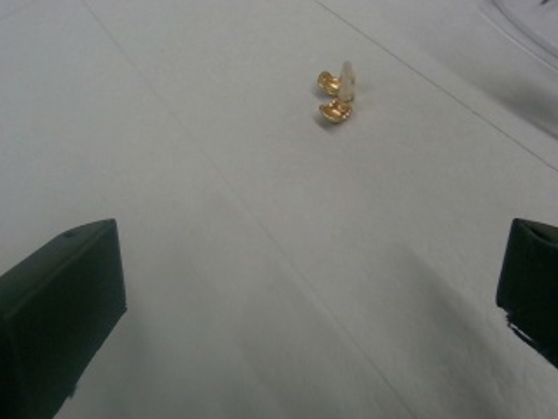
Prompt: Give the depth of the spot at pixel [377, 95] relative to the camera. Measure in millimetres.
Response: That's 156 mm.

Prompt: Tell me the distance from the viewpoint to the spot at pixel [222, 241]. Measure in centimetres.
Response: About 13.6 cm.

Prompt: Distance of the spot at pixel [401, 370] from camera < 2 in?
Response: no

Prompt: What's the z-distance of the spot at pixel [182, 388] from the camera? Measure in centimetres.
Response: Somewhere near 11.6 cm.

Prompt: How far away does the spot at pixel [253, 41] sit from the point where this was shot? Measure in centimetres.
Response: Looks like 18.0 cm.

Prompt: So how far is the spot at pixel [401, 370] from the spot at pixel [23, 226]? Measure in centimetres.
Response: About 15.0 cm.

